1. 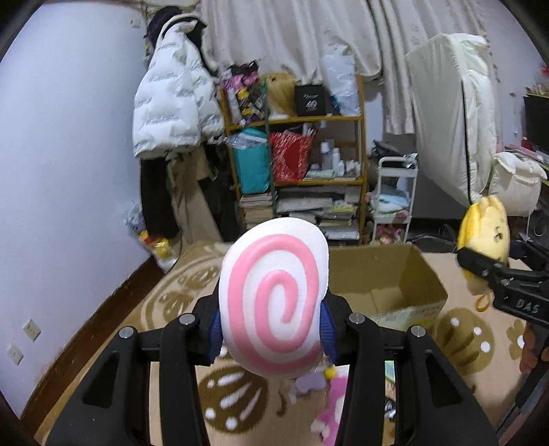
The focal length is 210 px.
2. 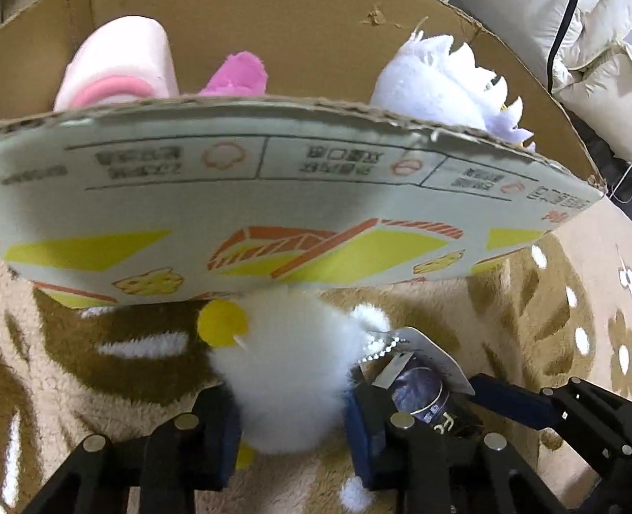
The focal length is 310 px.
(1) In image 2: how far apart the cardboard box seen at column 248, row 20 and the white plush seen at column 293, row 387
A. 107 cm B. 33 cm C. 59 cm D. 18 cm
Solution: D. 18 cm
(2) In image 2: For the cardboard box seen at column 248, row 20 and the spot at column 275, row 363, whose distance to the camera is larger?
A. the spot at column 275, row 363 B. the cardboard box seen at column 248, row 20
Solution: B. the cardboard box seen at column 248, row 20
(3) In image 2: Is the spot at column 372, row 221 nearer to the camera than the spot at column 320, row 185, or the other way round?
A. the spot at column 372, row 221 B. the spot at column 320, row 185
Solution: B. the spot at column 320, row 185
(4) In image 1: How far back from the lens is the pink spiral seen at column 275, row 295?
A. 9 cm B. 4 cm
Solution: A. 9 cm
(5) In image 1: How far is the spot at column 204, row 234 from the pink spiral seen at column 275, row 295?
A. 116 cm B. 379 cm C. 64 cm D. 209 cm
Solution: A. 116 cm
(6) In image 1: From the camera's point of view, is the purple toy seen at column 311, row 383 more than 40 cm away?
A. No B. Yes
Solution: A. No
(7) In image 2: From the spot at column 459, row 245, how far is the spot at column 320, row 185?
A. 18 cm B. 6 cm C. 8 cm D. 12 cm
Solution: C. 8 cm
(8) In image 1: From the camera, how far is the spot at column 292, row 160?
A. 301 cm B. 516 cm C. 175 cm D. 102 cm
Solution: D. 102 cm
